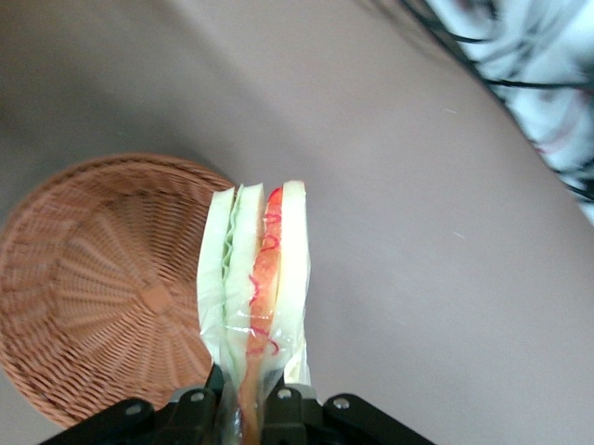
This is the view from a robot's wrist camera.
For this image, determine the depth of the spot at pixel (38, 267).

The spot at pixel (38, 267) sits about 35.8 cm away.

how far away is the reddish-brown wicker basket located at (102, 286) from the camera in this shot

About 37.5 cm from the camera.

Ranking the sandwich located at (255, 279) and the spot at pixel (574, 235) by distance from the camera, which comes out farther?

It would be the spot at pixel (574, 235).

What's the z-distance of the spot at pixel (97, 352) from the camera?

I'd estimate 38.5 cm.

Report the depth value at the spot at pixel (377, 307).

It's about 41.4 cm away.

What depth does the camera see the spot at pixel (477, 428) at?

Somewhere near 44.3 cm.

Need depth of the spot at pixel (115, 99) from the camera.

About 36.5 cm.

